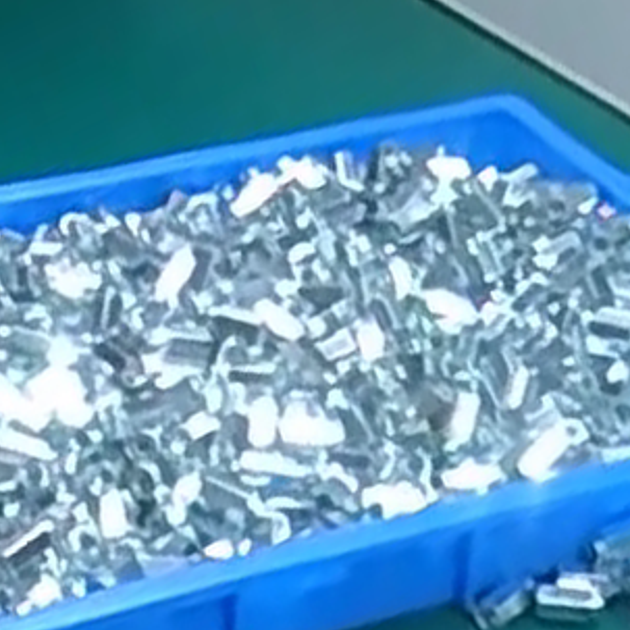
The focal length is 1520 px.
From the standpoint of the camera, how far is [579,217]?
641mm

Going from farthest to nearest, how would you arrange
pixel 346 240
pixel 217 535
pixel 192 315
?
1. pixel 346 240
2. pixel 192 315
3. pixel 217 535

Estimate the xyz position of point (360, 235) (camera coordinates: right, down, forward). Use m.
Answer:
(0.018, -0.032, 0.626)

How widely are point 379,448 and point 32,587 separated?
0.133 m

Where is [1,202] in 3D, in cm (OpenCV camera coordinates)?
(-13.7, -4.9, 66.2)

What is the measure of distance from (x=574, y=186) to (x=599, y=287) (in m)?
0.066

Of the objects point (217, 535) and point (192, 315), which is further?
point (192, 315)

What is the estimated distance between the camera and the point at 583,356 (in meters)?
0.576

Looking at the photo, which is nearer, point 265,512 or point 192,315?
point 265,512

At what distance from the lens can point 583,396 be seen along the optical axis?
559mm

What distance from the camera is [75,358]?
55.6cm

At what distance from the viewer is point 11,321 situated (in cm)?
55.9

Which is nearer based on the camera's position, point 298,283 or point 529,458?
point 529,458

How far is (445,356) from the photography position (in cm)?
56.4

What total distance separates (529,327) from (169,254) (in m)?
0.141

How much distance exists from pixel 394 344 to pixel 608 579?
0.115 m

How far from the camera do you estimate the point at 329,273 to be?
23.36 inches

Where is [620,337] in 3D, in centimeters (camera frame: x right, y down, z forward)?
(11.4, 0.9, 58.4)

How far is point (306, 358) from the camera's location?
548 mm

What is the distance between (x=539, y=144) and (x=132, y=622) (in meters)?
0.361

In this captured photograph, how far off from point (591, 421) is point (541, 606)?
3.09 inches

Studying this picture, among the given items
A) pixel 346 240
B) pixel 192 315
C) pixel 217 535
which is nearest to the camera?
pixel 217 535

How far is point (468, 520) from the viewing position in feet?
1.596
